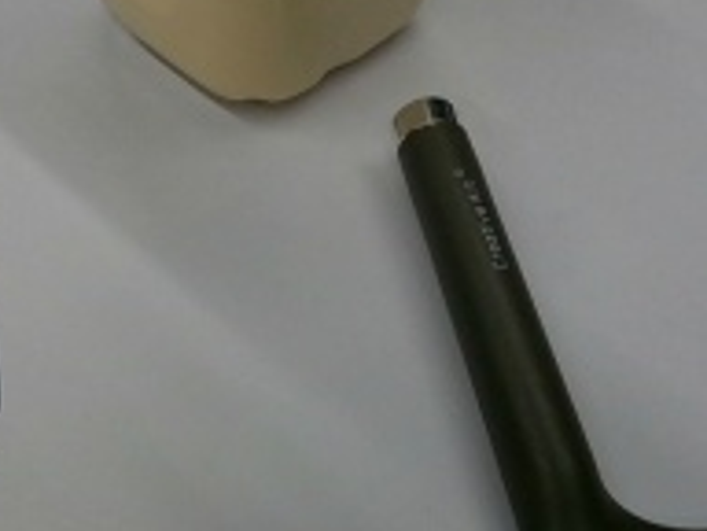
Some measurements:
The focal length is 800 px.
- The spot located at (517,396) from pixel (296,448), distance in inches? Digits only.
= 1.8
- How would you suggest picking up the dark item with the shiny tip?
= Grip it gently but firmly around the middle of its shaft so it doesn't roll or slip.
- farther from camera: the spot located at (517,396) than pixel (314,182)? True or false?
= false
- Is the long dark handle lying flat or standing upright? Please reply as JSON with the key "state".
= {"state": "lying flat"}
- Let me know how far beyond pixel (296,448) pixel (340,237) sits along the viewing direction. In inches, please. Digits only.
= 1.3
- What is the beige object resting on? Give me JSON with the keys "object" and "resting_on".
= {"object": "beige object", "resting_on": "white surface"}
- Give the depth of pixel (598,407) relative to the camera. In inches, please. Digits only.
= 7.2
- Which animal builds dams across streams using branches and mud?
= The beaver
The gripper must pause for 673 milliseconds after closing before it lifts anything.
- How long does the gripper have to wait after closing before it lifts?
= It has to wait 673 milliseconds.
